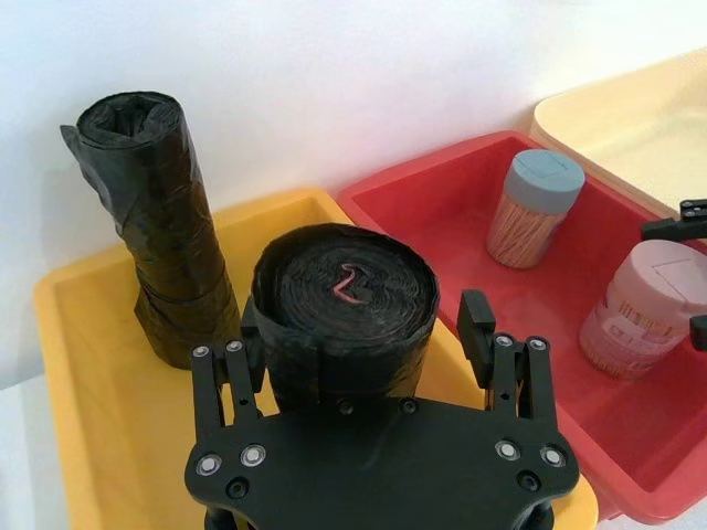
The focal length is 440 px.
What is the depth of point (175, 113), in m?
0.183
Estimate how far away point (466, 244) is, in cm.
36.9
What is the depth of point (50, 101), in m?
0.186
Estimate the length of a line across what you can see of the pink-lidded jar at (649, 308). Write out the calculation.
Real span ≈ 9.2 cm
Edges: (610, 373), (688, 247)
Span in the image = √((688 - 610)² + (373 - 247)²) = 148 px
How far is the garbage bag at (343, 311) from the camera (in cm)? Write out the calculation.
Real span ≈ 5.1 cm
Edges: (257, 322), (438, 301)
Span in the image = √((438 - 257)² + (322 - 301)²) = 182 px
Depth = focal length × real span / span in the image = 440 × 5.1 / 182 = 12.3 cm
